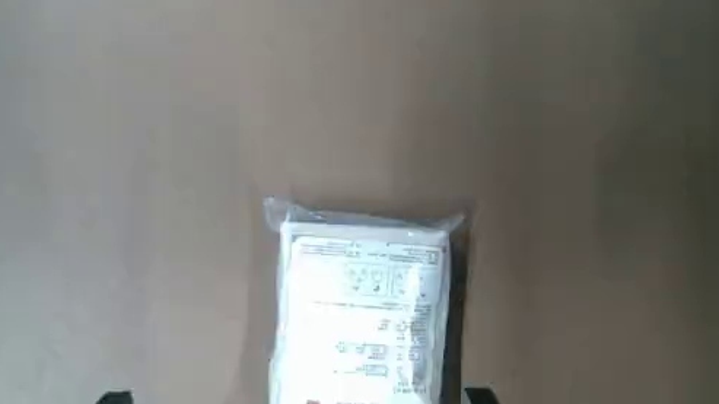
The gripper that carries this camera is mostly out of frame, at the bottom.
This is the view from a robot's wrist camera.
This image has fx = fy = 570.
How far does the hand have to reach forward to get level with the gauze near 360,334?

9.9cm

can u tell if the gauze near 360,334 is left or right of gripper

right

